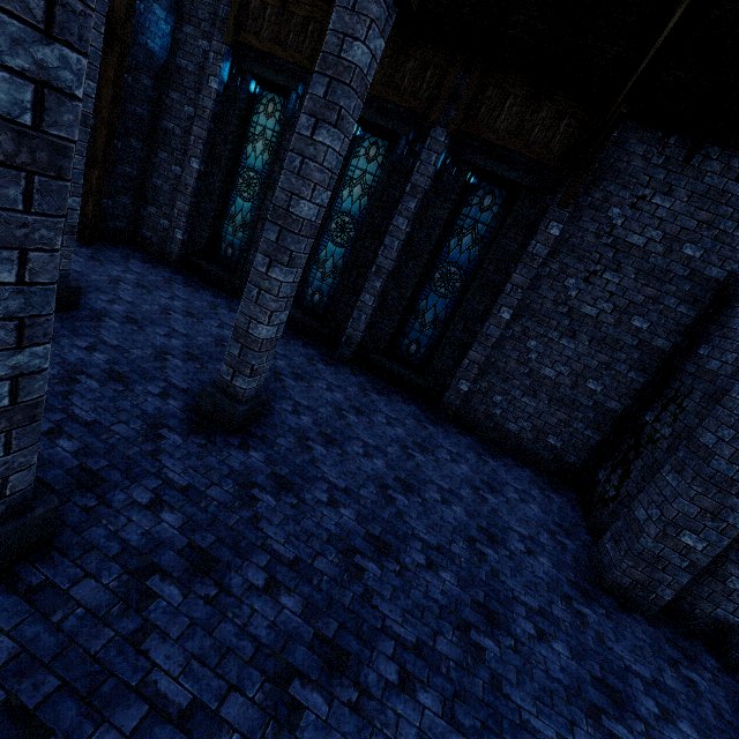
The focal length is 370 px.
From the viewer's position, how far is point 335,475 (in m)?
5.56

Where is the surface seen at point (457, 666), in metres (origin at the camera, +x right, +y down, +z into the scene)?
(0.88, 2.98, 3.70)

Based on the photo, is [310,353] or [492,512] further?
[310,353]

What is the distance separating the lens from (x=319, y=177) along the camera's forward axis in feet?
14.0

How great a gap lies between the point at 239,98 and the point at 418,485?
400 inches

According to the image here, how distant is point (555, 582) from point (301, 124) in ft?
23.0

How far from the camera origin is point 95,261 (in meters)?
8.93

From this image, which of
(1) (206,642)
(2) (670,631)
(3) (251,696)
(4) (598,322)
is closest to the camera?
(3) (251,696)

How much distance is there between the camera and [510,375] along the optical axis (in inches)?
341

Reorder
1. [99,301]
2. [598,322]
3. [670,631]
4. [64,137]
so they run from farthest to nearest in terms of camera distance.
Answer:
1. [598,322]
2. [99,301]
3. [670,631]
4. [64,137]

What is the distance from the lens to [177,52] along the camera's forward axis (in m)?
9.45

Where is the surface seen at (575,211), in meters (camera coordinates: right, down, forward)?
(4.22, -3.23, 7.57)

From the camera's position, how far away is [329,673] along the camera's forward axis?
3.17 m

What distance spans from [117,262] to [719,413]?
12671 millimetres

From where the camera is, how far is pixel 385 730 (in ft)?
9.77

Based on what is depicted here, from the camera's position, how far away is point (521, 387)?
865 centimetres

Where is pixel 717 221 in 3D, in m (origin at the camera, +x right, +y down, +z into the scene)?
(6.51, -2.77, 6.91)

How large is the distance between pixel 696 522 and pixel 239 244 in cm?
1146

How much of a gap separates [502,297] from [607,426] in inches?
147

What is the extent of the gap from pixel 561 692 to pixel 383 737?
2.23 meters

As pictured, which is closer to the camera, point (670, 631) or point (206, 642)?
point (206, 642)

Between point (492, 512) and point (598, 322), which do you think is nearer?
point (492, 512)

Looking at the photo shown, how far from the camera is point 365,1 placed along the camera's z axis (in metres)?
3.71
